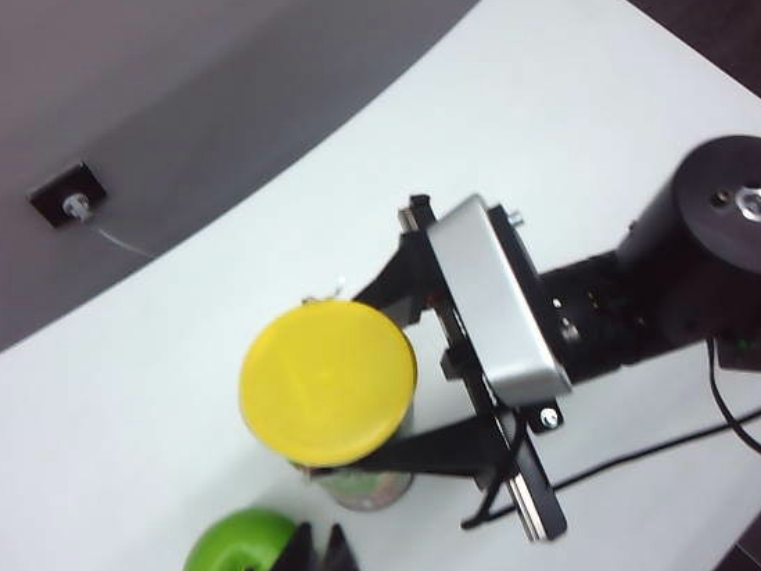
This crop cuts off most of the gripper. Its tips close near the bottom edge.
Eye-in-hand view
fingertip-to-apple lateral offset (meters; use signs: + is right)	-0.075
the yellow lid depth along approach from the gripper tips (meters)	0.147
axial distance tip to the apple (meters)	0.184
